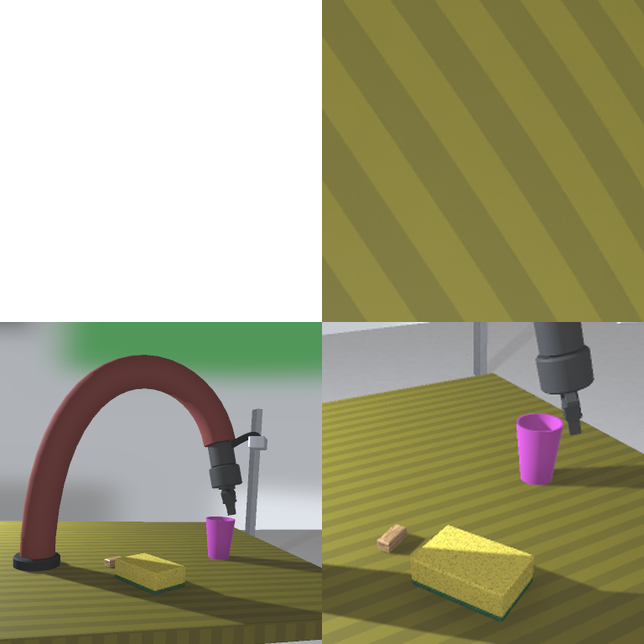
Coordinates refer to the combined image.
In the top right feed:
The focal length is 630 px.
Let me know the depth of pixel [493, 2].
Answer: 0.263 meters
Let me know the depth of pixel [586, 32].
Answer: 0.271 meters
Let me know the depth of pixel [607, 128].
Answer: 0.268 meters
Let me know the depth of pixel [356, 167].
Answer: 0.242 meters
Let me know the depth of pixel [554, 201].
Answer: 0.259 meters
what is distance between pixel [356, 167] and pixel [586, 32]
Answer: 0.115 meters
